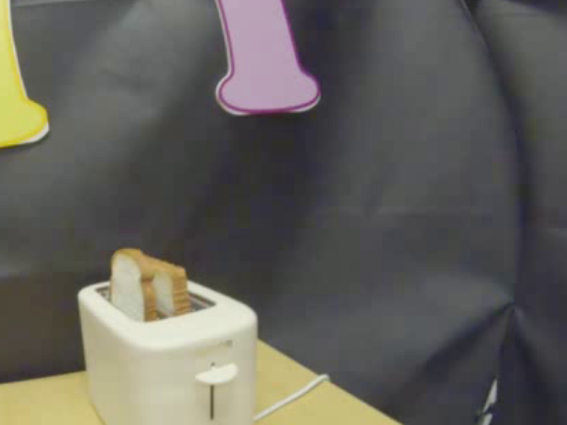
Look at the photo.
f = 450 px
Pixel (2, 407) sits 0.41 m from the camera.
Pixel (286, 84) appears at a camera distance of 0.60 m.
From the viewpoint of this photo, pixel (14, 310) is 0.47 m away.
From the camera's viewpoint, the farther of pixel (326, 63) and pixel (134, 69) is pixel (326, 63).
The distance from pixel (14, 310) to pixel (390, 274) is 0.55 m.
